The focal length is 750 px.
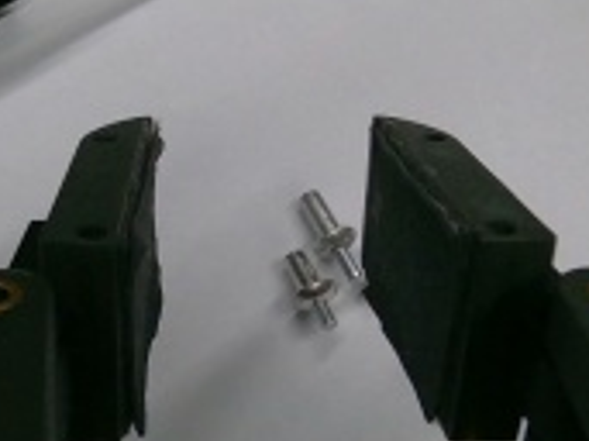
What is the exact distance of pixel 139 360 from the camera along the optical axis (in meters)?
0.09

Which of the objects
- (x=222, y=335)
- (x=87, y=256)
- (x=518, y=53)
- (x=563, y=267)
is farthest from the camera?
(x=518, y=53)

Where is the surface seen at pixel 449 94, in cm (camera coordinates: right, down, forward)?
(3.5, -2.9, 17.6)

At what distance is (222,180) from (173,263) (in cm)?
2.1

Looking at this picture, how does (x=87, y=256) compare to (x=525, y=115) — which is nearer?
(x=87, y=256)

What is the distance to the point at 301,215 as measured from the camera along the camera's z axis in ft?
0.51

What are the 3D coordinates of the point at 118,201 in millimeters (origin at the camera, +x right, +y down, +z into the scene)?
(-20, -2, 84)

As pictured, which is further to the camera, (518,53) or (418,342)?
(518,53)

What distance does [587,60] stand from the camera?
190 millimetres

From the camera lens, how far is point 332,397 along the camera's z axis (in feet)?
0.46

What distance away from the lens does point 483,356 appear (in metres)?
0.08

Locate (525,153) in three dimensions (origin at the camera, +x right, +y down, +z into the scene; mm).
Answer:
(51, -15, 173)

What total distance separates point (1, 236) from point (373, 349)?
7.4 centimetres

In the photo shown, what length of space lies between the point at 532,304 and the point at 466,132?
9.7cm

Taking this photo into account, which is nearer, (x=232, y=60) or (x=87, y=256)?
(x=87, y=256)

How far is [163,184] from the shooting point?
151 mm

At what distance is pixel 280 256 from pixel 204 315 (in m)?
0.02

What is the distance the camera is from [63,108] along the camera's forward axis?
0.508 feet

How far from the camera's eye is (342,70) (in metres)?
0.17

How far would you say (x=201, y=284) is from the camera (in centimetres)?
14.4

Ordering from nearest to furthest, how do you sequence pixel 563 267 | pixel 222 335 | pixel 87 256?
pixel 87 256, pixel 222 335, pixel 563 267
